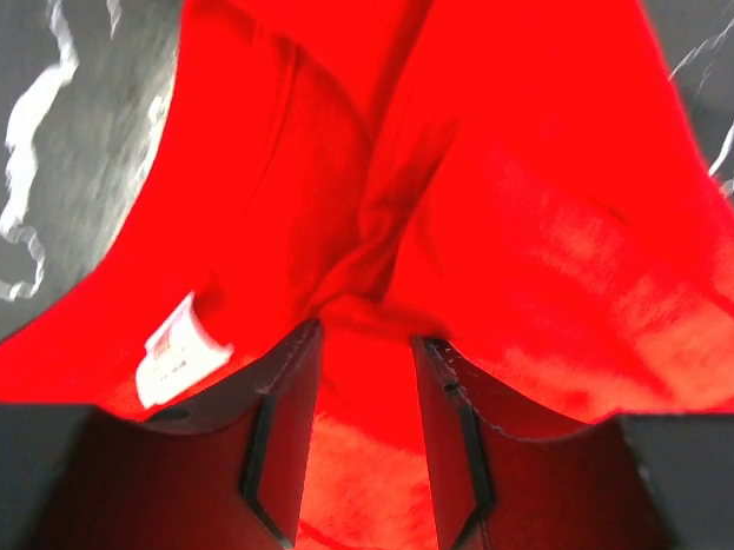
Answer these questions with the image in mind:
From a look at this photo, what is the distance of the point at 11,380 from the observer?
0.464 feet

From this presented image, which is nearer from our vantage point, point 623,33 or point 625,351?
point 623,33

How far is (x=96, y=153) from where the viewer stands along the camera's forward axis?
119 millimetres

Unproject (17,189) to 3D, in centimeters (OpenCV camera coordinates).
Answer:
(-9.2, -2.3, 12.0)

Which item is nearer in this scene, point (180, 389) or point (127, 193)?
point (127, 193)

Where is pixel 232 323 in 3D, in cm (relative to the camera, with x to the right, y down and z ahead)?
(-4.1, 1.5, 14.0)

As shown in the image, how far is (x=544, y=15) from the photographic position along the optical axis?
0.372 ft

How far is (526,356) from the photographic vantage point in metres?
0.144

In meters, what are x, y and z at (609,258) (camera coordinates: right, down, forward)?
(0.073, -0.005, 0.136)

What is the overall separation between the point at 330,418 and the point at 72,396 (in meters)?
0.083

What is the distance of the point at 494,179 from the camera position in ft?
0.414

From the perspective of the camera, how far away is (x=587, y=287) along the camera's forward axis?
13.9 centimetres

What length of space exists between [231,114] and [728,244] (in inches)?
5.94

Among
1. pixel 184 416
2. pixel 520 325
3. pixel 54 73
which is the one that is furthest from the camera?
pixel 520 325

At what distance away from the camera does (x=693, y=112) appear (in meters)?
0.133

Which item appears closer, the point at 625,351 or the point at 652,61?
the point at 652,61

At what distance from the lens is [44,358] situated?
14.0 cm

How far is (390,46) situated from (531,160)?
0.049 meters

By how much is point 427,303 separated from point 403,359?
2.3 cm

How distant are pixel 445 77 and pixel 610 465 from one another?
0.351ft

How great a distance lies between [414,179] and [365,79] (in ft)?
0.095

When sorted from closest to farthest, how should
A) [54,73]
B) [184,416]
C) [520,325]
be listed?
1. [184,416]
2. [54,73]
3. [520,325]

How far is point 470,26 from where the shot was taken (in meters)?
0.114
